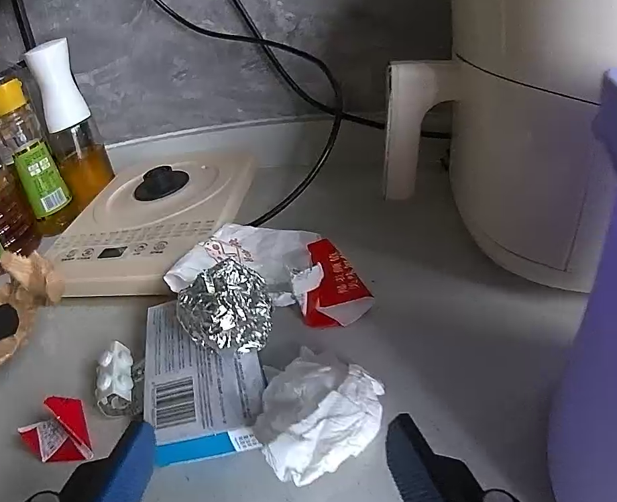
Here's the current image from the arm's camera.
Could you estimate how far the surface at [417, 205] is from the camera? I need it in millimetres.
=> 351
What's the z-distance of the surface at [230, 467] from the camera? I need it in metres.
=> 0.176
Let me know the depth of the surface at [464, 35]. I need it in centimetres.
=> 24.0
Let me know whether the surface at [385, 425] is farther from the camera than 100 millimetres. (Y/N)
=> Y
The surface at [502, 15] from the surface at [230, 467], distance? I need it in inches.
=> 10.9
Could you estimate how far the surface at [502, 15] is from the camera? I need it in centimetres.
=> 18.3
